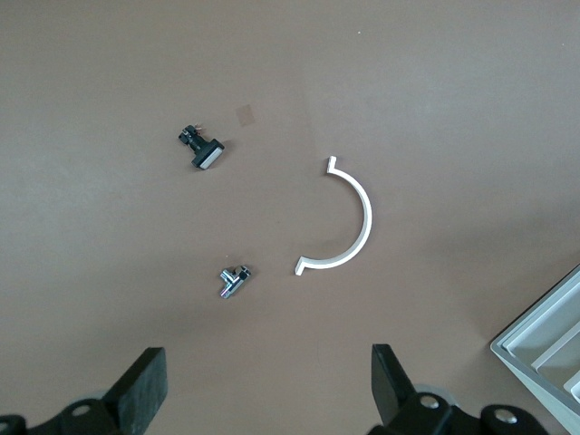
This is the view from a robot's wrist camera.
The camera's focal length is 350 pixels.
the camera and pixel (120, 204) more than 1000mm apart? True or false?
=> False.
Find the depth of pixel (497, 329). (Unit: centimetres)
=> Approx. 60.3cm.
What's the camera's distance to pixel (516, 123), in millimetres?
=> Approx. 558mm.
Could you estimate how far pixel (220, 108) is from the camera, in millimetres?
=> Approx. 540mm.
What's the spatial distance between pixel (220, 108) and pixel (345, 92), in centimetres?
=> Approx. 19.5cm.
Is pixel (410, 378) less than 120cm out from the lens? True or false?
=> True.
